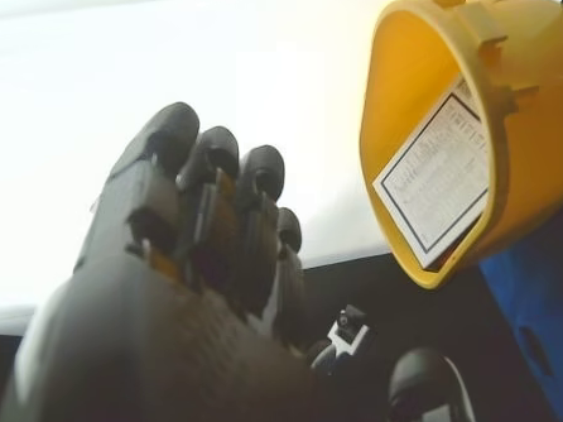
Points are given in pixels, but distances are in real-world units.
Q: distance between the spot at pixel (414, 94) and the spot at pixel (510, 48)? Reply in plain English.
The spot at pixel (510, 48) lies at a distance from the spot at pixel (414, 94) of about 163 mm.

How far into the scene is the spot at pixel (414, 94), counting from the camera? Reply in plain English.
From the viewpoint of this photo, the spot at pixel (414, 94) is 400 mm away.

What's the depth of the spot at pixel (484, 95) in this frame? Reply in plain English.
The depth of the spot at pixel (484, 95) is 224 mm.

